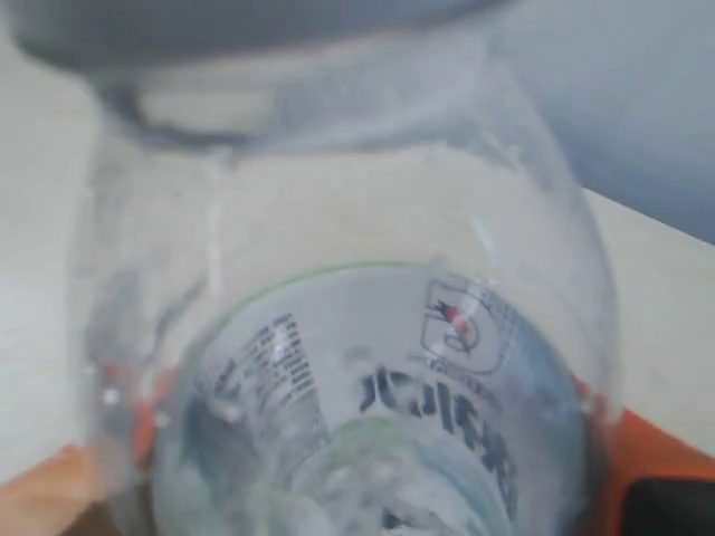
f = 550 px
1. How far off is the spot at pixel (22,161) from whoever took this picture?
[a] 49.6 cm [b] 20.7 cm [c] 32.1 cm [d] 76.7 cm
a
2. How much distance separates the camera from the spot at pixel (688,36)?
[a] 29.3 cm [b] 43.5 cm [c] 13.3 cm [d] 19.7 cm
b
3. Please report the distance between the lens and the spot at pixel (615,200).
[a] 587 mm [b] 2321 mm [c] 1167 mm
a
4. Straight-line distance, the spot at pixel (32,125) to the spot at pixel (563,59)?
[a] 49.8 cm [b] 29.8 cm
a
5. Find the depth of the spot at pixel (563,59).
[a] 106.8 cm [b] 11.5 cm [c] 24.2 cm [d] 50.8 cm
d
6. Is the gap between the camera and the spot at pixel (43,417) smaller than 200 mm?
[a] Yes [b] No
b
